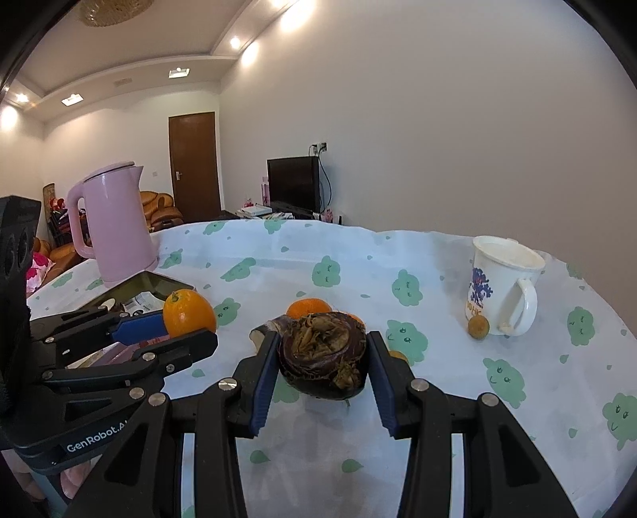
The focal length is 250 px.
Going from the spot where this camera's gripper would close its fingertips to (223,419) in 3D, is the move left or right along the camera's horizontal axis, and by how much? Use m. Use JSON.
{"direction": "left", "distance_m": 0.030}

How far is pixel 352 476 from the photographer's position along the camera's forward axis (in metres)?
0.12

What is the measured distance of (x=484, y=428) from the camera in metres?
0.05

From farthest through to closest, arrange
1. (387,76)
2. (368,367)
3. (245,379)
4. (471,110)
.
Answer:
(387,76), (471,110), (368,367), (245,379)

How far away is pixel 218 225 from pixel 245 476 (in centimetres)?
44.2

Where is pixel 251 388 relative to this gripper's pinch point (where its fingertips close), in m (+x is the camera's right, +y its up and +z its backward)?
(-0.025, -0.003, 0.053)

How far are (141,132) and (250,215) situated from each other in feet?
9.85

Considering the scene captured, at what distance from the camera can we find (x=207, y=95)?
125.93 inches

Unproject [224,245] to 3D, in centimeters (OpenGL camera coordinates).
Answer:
(-18.0, 5.2, -43.0)

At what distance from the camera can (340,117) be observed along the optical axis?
4.931ft

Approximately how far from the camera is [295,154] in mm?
2048

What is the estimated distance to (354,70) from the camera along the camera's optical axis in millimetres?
1237

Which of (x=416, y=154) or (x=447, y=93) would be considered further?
(x=416, y=154)

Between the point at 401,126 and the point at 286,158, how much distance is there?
1.07 meters

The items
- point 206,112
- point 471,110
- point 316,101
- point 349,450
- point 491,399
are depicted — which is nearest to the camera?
point 491,399

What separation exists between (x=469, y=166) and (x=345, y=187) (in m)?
0.92

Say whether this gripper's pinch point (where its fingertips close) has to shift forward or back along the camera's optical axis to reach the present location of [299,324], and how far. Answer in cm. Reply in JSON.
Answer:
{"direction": "back", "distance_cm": 1.8}

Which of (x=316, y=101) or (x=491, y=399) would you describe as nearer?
(x=491, y=399)

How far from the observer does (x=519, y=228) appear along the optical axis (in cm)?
84.3

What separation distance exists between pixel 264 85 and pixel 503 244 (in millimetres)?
2951

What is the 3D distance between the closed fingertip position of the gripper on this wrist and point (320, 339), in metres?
0.03

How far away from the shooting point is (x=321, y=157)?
1.79 meters

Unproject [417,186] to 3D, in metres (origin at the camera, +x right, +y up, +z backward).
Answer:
(0.539, 0.485, -1.237)

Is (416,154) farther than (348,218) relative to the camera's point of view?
No

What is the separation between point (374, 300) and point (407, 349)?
98 mm

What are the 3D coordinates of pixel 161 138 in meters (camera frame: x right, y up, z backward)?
(-2.716, 2.309, -3.046)

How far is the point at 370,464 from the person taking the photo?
0.12 meters
